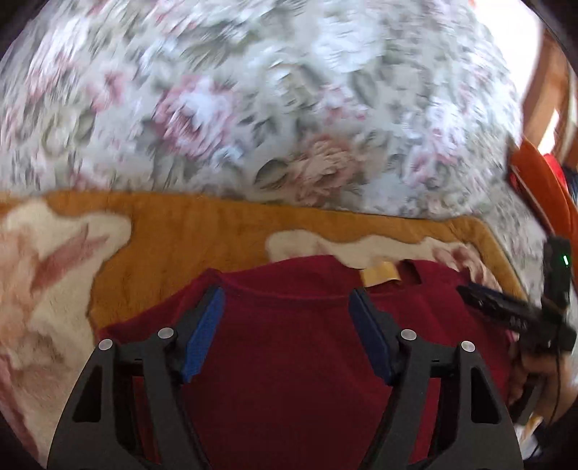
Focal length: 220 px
**the point at 451,206 or the point at 374,268 nearer to camera**
point at 374,268

**Which is nearer in depth, the point at 347,124 or the point at 159,103?**
point at 159,103

**depth from camera for the point at 143,268
Answer in centimetres. Number only.**
15

**The point at 152,68 is less than 8 centimeters from camera, true?**
no

**How far is the point at 424,90 from me, looking through this camera, in centimetres? Number only.**
23

